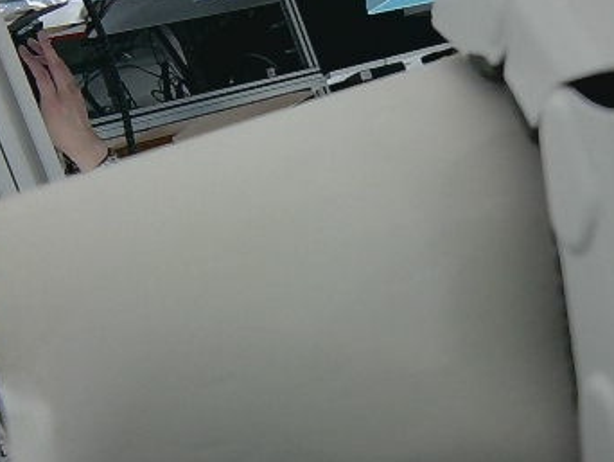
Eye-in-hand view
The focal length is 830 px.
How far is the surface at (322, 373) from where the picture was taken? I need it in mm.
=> About 95 mm.
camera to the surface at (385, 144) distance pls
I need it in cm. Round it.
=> About 10 cm.
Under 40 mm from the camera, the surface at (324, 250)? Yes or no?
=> No.
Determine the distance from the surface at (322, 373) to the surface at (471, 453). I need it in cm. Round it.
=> About 2 cm.
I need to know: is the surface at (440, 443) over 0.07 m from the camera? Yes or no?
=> Yes.
